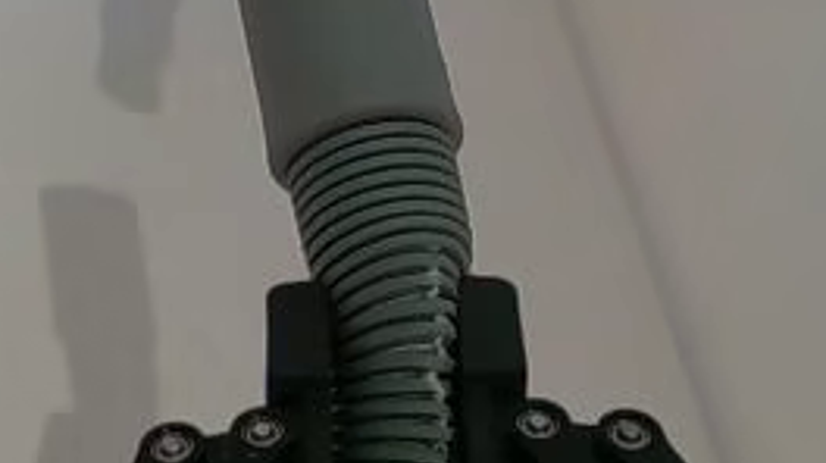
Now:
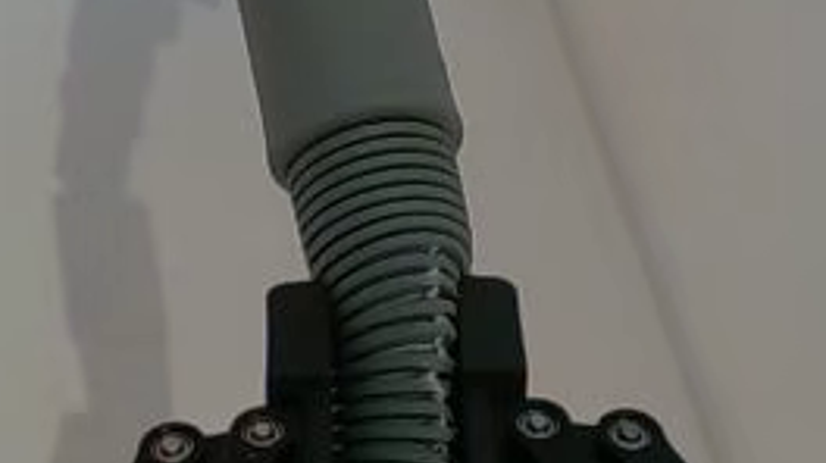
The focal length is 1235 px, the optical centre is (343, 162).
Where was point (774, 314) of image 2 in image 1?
[760, 251]
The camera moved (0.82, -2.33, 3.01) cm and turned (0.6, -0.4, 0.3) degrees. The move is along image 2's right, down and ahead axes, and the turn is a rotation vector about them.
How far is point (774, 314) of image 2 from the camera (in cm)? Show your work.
In image 1: (760, 251)
Lens distortion: small
Corrected for the turn = (760, 251) rotated by (-0.6, 0.4, -0.3) degrees = (770, 262)
Parallax in y = 262 - 314 = -52 px
Pixels from centre = 262 - 162 = 100 px
Depth = (focal length × move down - pixels from centre × move ahead) / parallax = (1235 × (-2.33) - 100 × 3.01) / (-52) = (-2877.55 - 301) / (-52) = -3178.55 / (-52) = 61.1 cm
